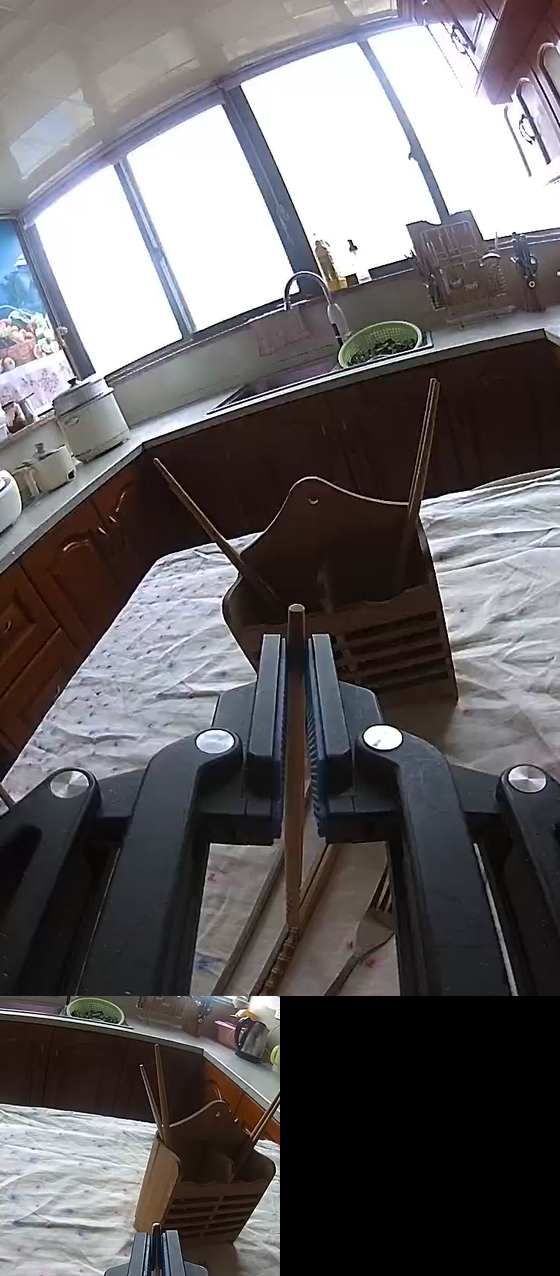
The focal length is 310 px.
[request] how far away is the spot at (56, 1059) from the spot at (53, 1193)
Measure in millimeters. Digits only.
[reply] 1090
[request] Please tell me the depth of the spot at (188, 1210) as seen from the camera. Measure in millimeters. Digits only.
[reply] 347
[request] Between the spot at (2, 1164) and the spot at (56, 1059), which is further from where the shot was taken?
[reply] spot at (56, 1059)
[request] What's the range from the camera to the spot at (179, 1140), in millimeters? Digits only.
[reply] 367
